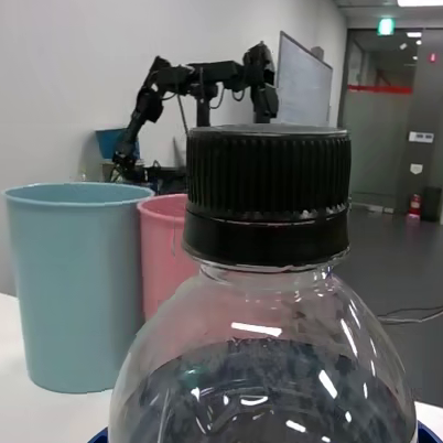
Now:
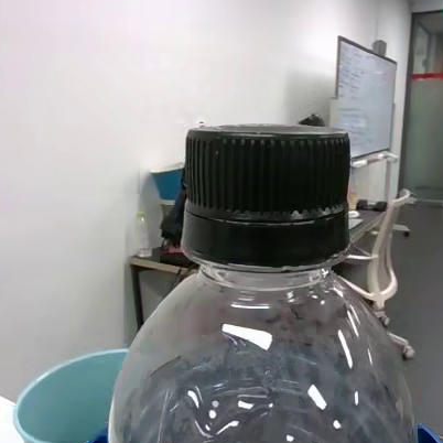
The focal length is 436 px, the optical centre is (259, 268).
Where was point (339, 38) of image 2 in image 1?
[282, 33]
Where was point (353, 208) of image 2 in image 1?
hidden
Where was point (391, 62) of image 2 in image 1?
[328, 67]
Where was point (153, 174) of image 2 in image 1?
[97, 133]
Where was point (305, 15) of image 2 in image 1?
[250, 9]
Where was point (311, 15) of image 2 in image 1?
[256, 10]
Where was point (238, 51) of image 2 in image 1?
[186, 29]
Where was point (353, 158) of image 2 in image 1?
hidden
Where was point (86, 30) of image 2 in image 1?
out of view
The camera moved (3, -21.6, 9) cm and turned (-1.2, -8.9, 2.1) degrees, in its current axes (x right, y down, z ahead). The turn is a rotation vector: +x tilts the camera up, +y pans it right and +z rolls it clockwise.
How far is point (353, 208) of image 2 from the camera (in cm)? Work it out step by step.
In image 1: hidden, so can't triangulate
Depth by eye ≈ 282.6 cm
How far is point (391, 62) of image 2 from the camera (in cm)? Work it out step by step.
In image 1: (328, 67)
Lens distortion: small
With the camera's turn undone = (328, 67) rotated by (1.2, 8.9, -2.1) degrees = (393, 44)
Disparity in y = 44 − 62 = -18 px
Pixels from centre = 44 − 268 = -224 px
Depth = (focal length × move down − pixels from centre × move ahead) ÷ disparity = (436 × (-21.6) − (-224) × 9) ÷ (-18) = (-9417.6 − (-2016)) ÷ (-18) = -7401.6 ÷ (-18) = 411.2 cm
